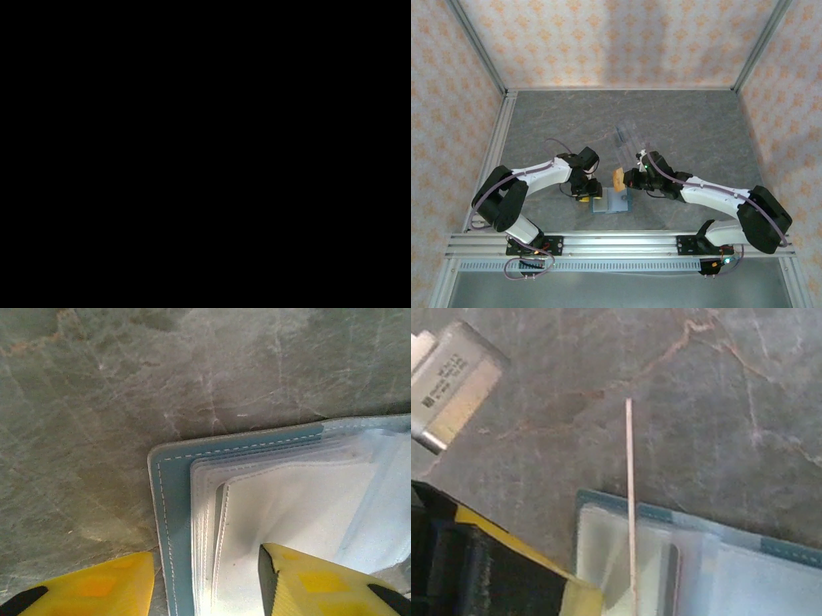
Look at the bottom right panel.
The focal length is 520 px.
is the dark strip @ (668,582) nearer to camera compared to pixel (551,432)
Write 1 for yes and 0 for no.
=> 1
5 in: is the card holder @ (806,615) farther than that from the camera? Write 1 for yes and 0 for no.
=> 1
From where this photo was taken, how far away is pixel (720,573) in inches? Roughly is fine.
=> 7
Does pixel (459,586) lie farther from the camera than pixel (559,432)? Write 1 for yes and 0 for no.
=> 0
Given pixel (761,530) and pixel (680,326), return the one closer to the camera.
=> pixel (761,530)
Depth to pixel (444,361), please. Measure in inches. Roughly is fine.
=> 7
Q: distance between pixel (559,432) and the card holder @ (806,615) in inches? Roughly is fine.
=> 6
